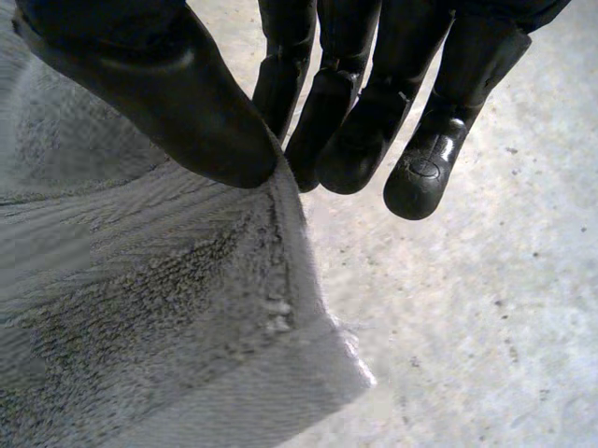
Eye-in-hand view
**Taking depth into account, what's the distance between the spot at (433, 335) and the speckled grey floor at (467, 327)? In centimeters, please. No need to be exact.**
approx. 6 cm

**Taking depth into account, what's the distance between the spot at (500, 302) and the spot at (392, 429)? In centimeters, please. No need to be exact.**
approx. 28 cm

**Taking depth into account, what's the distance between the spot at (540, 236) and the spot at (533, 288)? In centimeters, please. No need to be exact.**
approx. 10 cm

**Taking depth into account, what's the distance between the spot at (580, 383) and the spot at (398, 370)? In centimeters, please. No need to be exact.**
approx. 32 cm

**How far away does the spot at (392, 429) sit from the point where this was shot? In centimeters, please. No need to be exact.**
approx. 52 cm

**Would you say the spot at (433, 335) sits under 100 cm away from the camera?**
yes

